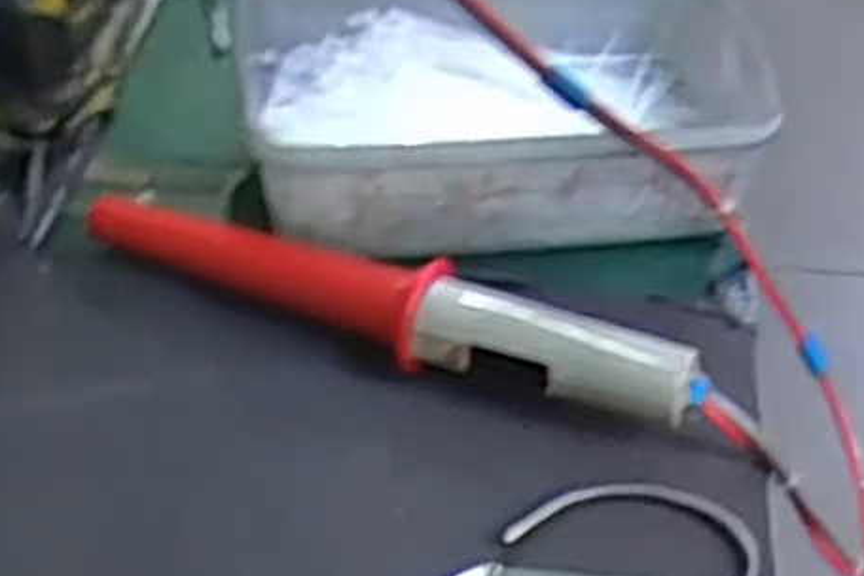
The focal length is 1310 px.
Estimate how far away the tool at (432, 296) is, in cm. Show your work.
Edges: (96, 238), (700, 366)
Physical size across the view ~ 23.8 cm
Size in the image = sqrt((700 - 96)**2 + (366 - 238)**2) = 617 px
Distance from the camera = focal length * physical size / size in the image = 1310 * 23.8 / 617 = 50.5 cm
